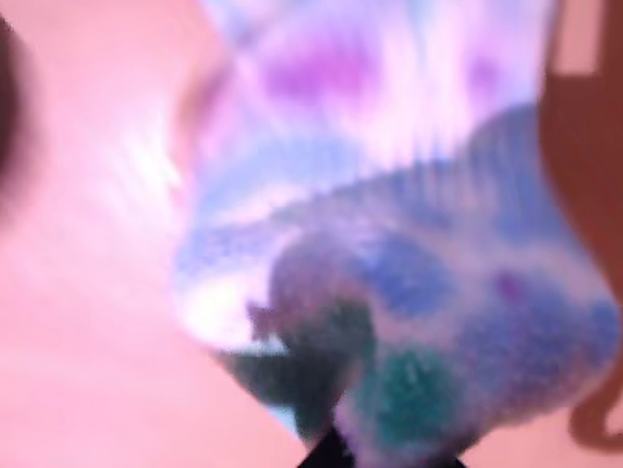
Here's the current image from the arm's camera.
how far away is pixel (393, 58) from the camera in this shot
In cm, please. 13.3
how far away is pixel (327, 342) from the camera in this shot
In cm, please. 10.2
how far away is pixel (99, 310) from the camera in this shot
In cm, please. 18.8
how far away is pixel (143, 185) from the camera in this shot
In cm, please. 17.9
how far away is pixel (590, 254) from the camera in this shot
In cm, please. 17.3
